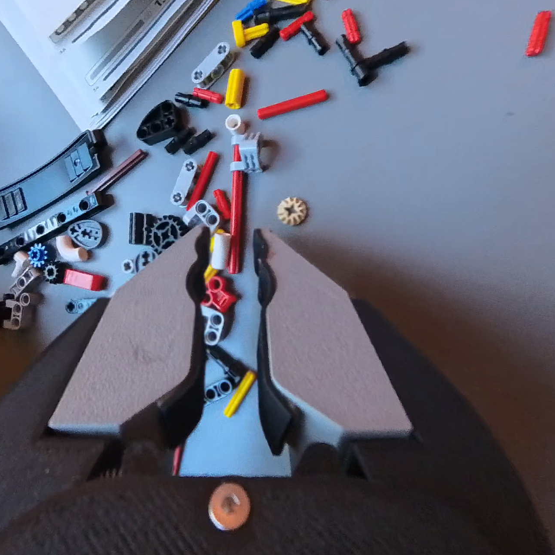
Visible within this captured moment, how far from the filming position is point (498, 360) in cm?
14.4

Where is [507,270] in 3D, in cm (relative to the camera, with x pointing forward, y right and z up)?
(14.4, 8.4, 0.3)

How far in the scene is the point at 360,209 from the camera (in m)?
0.154

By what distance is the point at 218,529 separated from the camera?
0.049m

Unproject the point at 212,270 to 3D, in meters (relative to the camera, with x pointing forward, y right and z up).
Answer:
(0.161, -0.033, 0.004)

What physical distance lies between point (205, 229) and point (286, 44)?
4.07 inches

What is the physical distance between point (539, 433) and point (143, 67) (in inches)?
9.31

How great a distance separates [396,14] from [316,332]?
0.482 ft

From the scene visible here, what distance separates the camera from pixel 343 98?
0.156 metres

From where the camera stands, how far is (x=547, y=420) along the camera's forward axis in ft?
0.463

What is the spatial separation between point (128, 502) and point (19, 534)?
0.56 inches

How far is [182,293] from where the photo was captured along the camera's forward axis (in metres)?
0.093

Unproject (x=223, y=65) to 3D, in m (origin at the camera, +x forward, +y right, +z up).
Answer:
(0.164, -0.028, 0.104)

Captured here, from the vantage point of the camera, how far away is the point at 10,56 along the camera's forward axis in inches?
7.64

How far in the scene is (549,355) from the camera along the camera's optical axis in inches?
5.56

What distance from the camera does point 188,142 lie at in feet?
0.542
